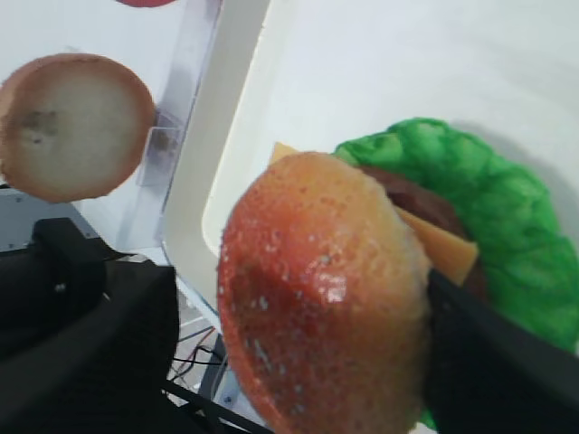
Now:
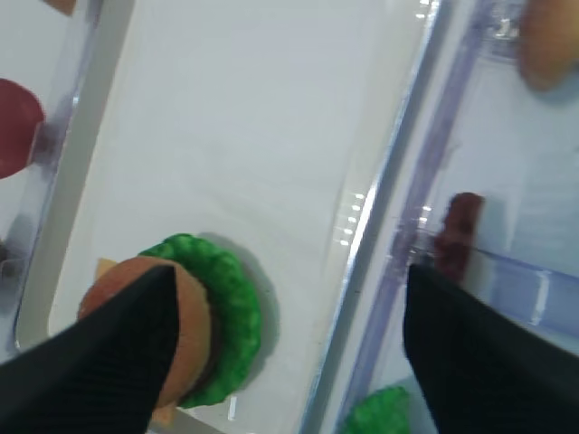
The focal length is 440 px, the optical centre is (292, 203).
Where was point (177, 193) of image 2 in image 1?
[413, 44]
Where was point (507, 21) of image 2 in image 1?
out of view
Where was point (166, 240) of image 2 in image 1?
[391, 129]
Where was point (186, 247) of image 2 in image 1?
[433, 145]
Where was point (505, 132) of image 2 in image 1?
out of view
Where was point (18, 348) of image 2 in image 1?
[164, 244]
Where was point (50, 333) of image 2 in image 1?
[203, 230]
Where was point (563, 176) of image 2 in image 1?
out of view
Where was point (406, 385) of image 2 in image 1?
out of view
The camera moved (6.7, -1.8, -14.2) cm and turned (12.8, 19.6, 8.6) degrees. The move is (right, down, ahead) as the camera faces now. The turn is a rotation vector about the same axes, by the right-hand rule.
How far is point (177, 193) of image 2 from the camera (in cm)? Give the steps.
In image 1: (413, 44)
Lens distortion: small
Without the rotation = (413, 44) rotated by (-12.8, -19.6, -8.6) degrees = (241, 148)
Shift in x = 241 − 177 = 64 px
Pixels from centre = 241 − 292 = -51 px
Depth = (focal length × move right − pixels from centre × move ahead) / shift = (440 × 6.7 − (-51) × (-14.2)) / 64 = (2948 − 724.2) / 64 = 2223.8 / 64 = 34.7 cm
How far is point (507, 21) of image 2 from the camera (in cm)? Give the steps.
In image 1: out of view, so can't triangulate
Depth by eye ≈ 27.3 cm
